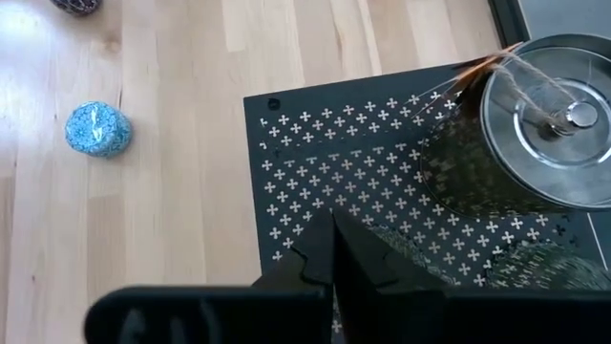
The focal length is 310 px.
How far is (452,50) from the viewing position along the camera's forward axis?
0.374m

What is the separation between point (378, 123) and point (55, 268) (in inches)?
15.66

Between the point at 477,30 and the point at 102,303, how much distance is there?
17.93 inches

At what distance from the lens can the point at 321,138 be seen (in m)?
0.225

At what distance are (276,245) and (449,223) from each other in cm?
11.8

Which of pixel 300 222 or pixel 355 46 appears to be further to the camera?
pixel 355 46

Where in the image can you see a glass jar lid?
(544, 124)

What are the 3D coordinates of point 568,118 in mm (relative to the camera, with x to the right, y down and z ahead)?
(110, -21, 128)

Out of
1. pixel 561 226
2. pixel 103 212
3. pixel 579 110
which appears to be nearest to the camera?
pixel 579 110

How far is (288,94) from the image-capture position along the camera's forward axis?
233 millimetres

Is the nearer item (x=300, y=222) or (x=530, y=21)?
(x=300, y=222)

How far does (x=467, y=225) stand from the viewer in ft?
0.676

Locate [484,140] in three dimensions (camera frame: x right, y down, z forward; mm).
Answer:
(77, -13, 132)

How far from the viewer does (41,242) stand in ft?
1.200

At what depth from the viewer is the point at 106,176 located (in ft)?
1.233

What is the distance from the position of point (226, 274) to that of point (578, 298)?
34.5cm

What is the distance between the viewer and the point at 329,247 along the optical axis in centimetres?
7.5

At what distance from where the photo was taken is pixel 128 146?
38.1 centimetres
